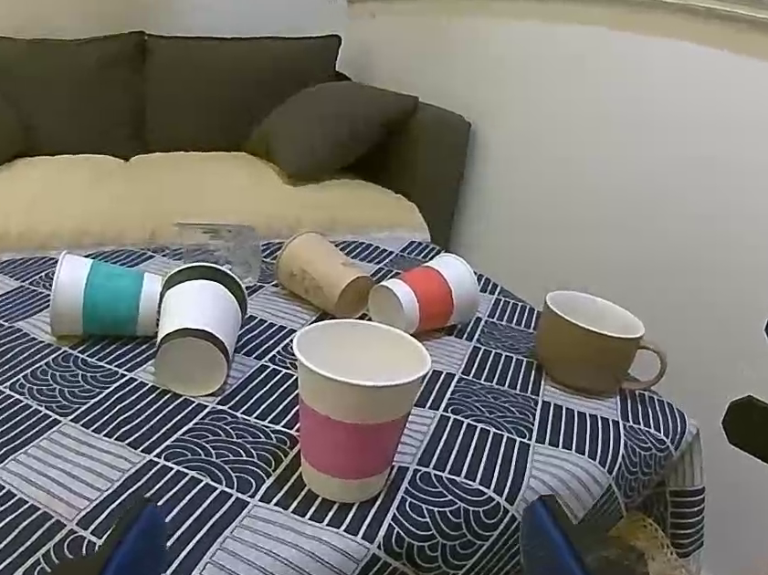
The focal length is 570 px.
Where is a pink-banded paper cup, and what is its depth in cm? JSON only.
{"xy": [372, 404], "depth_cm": 29.2}
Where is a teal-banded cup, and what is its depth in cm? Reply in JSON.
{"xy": [98, 297], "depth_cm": 43.0}
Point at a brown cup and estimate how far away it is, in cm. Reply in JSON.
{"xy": [590, 339], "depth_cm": 46.2}
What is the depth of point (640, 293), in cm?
83.7
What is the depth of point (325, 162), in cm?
116.3
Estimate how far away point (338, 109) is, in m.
1.167
